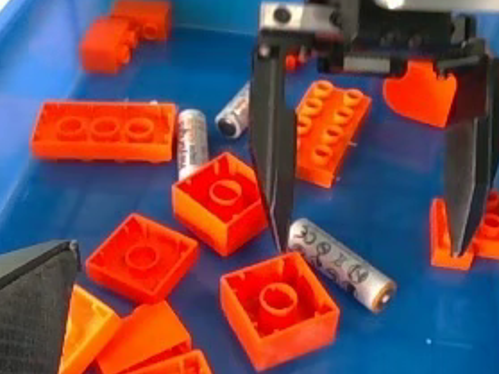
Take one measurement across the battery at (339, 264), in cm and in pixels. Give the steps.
Real size: about 4.6 cm
Edges: (290, 226), (388, 301)
Size in the image = sqrt((388 - 290)^2 + (301 - 226)^2) = 123 px
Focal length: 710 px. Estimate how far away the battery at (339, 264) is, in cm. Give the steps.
Depth = focal length * real size / size in the image = 710 * 4.6 / 123 = 26.6 cm
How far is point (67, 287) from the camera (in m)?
0.099
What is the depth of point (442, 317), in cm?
26.0
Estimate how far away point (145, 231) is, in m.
0.266
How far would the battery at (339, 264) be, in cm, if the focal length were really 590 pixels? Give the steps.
Depth = focal length * real size / size in the image = 590 * 4.6 / 123 = 22.1 cm
